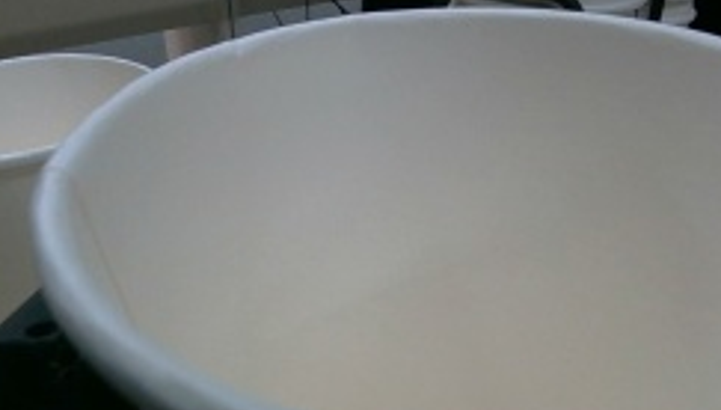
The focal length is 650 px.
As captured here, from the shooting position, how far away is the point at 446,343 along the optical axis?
13.2cm

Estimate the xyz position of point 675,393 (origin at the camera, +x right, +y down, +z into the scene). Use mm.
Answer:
(48, 28, 95)

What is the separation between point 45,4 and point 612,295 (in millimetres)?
1623

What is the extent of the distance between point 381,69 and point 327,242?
3.2 centimetres

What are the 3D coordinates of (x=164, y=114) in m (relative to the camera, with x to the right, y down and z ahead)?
(-0.026, -0.012, 0.089)

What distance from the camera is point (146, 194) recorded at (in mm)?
85

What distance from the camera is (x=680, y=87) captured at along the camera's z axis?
94 millimetres

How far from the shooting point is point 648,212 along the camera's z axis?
0.10 meters

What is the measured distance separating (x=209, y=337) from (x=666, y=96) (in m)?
0.08

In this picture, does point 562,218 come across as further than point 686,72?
Yes

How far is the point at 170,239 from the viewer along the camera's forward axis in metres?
0.09

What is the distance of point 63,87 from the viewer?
0.24 meters

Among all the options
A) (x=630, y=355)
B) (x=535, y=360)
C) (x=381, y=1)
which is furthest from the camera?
(x=381, y=1)

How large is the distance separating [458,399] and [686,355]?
0.05 m

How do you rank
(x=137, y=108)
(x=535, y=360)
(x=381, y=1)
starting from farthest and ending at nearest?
1. (x=381, y=1)
2. (x=535, y=360)
3. (x=137, y=108)

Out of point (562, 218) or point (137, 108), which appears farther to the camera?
point (562, 218)

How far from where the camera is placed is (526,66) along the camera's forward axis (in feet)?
0.37

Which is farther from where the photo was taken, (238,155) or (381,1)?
(381,1)

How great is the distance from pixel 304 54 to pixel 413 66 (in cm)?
2.2

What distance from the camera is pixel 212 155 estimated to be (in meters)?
0.10

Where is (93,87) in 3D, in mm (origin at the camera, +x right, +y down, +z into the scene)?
(-99, -44, 242)

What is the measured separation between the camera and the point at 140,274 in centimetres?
8.3
